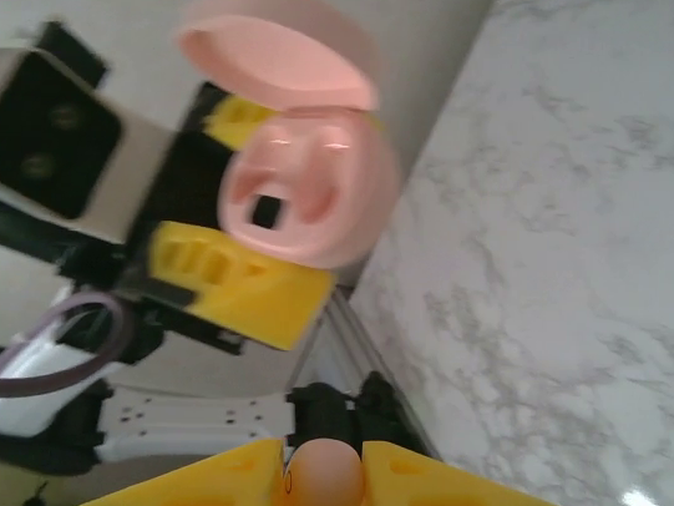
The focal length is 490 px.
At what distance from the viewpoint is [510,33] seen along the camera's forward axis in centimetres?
60.4

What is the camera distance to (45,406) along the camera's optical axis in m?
0.38

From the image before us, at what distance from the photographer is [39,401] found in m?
0.38

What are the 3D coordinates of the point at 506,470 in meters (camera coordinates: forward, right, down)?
(0.443, 0.156, 0.200)

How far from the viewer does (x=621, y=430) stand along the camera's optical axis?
1.197ft

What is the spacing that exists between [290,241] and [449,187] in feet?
1.79

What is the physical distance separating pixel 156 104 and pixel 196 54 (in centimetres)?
55.6

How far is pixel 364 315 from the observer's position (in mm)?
744

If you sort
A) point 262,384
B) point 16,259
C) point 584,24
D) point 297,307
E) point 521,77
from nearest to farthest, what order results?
1. point 297,307
2. point 584,24
3. point 521,77
4. point 16,259
5. point 262,384

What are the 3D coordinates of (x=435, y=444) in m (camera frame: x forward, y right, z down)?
(0.533, 0.109, 0.211)

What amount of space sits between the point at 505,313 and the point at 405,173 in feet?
1.16

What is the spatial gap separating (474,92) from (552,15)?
0.12 m

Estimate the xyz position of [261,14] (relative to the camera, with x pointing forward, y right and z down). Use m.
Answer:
(0.095, -0.015, -0.046)

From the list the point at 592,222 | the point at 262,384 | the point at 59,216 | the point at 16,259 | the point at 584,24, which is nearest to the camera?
the point at 59,216

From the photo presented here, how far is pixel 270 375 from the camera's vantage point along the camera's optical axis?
2.910ft

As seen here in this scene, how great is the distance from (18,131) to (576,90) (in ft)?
1.63

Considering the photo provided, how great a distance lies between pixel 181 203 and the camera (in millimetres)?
188

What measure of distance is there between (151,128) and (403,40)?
585 mm

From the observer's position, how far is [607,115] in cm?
45.0

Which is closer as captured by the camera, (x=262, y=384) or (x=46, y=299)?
(x=46, y=299)

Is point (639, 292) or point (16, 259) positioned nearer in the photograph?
point (639, 292)

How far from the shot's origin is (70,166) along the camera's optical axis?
155mm

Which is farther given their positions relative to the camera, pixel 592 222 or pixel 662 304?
pixel 592 222
